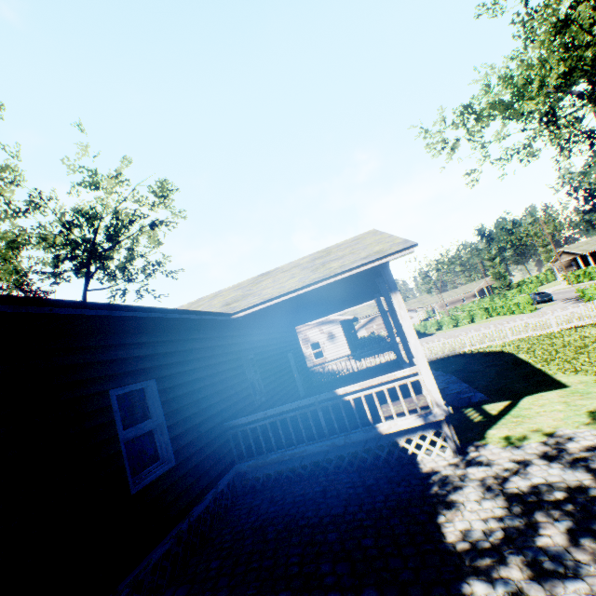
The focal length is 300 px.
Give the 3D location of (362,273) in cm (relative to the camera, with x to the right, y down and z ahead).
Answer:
(162, -62, 745)

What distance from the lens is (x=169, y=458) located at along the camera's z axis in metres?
5.45

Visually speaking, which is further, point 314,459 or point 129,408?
point 129,408

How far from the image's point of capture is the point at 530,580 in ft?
10.3

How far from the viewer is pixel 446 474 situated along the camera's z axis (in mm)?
5492

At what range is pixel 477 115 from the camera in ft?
69.1

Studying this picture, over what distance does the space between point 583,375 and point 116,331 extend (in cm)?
1233

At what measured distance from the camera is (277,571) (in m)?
4.14

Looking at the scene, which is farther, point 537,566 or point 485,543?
point 485,543

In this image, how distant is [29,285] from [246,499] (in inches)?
1049

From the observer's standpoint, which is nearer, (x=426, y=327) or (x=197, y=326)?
(x=197, y=326)

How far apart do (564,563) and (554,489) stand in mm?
1495

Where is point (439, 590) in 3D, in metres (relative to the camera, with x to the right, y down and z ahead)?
(1.55, 3.21, 3.27)

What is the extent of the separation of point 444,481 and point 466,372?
866 cm

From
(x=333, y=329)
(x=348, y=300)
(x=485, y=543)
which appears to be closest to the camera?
(x=485, y=543)

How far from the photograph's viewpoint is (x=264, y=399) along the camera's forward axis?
999 cm

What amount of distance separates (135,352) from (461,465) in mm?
6505

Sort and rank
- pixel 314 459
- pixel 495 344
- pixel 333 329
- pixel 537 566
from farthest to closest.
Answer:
pixel 333 329, pixel 495 344, pixel 314 459, pixel 537 566

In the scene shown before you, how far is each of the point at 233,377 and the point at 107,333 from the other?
4.15 meters

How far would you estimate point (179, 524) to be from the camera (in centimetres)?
505

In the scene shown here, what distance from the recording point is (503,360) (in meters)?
13.4

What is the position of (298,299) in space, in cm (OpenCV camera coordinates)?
(1, 4, 812)

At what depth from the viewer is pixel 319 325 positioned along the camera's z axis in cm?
2552
